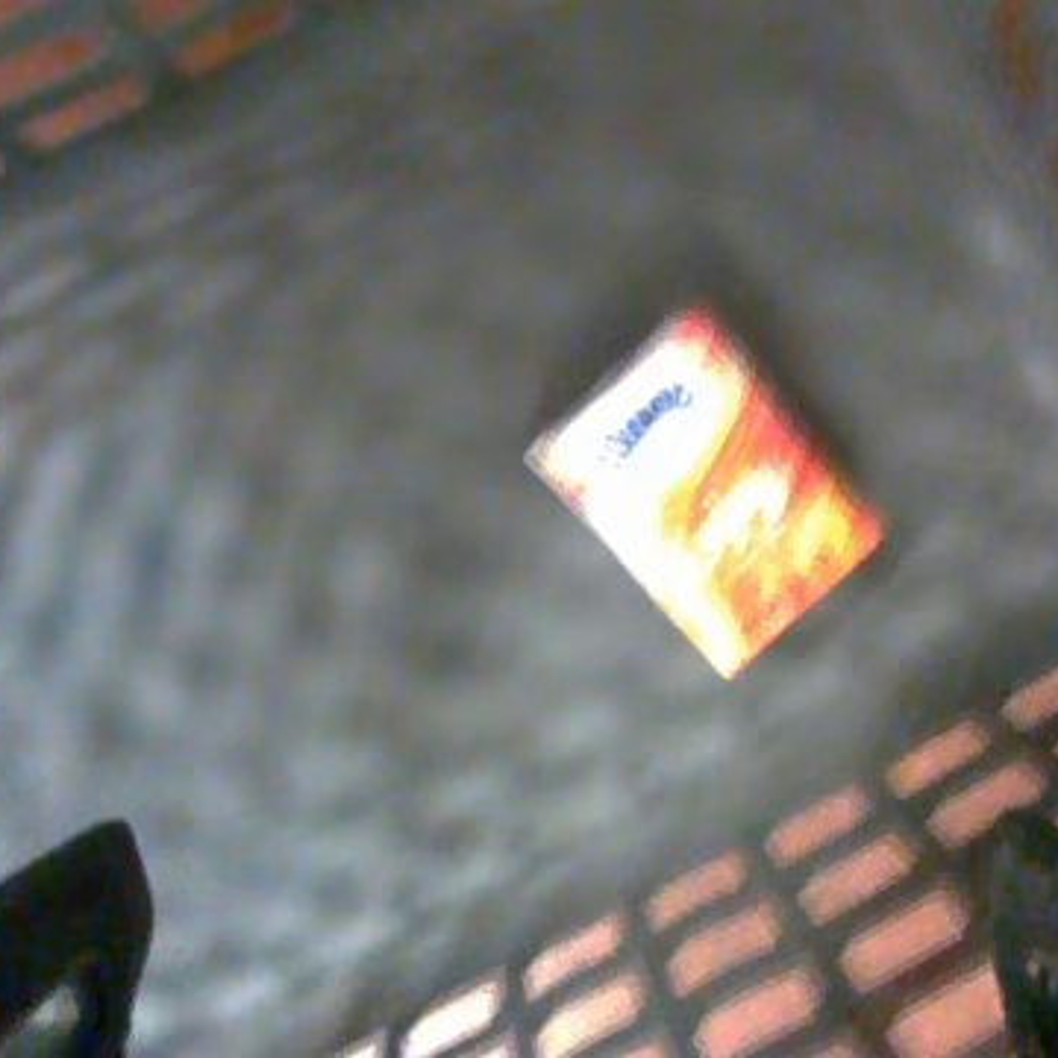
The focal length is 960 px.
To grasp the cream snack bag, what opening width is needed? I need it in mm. approximately 53 millimeters
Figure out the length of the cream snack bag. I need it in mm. approximately 74 millimeters
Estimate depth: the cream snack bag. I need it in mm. approximately 225 millimeters
